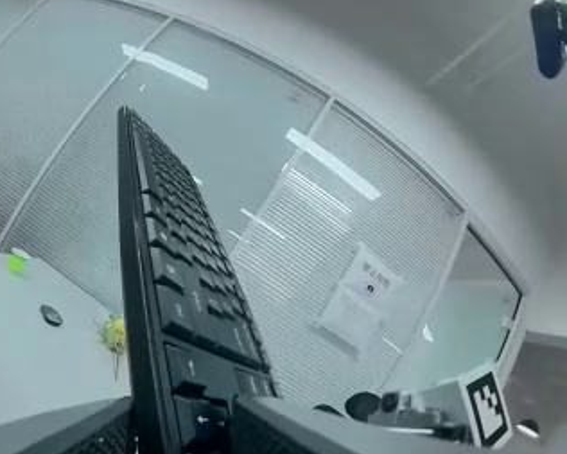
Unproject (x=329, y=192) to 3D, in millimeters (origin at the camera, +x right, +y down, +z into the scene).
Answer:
(233, -173, 1450)

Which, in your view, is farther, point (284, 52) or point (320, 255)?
point (284, 52)

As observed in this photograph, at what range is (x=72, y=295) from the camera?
825 millimetres

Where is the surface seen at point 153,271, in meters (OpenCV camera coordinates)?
(-0.061, 0.021, 0.116)

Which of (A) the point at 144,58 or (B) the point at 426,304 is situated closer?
(A) the point at 144,58

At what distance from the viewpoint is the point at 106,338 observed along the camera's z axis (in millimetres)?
651

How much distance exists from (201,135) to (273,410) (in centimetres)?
138.2

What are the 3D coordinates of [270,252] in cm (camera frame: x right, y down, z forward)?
(-6.0, 11.7, 129.5)

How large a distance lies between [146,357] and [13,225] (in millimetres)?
1518

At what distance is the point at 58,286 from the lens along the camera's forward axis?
0.796 meters

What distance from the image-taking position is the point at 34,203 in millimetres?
976

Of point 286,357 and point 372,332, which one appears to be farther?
point 372,332

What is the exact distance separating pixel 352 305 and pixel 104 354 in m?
1.156

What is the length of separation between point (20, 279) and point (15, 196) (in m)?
0.682

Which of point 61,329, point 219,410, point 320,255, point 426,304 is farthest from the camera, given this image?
point 426,304

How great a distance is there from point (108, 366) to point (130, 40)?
1747 millimetres

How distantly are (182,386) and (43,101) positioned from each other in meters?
1.776

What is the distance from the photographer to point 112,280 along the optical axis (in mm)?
1045

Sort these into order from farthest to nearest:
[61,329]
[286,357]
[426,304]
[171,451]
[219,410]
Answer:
[426,304] → [286,357] → [61,329] → [219,410] → [171,451]

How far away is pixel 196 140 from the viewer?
1290 millimetres

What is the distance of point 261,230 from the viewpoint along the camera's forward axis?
4.266 ft

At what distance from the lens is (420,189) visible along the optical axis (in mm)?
1656

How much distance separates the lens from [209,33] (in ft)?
4.758
